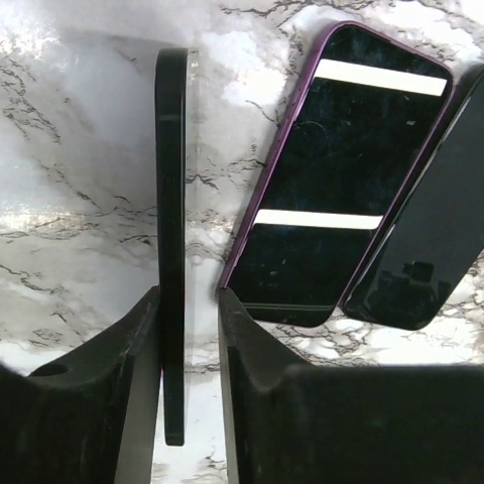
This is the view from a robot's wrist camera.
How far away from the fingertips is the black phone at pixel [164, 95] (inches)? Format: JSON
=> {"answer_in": 2.9}
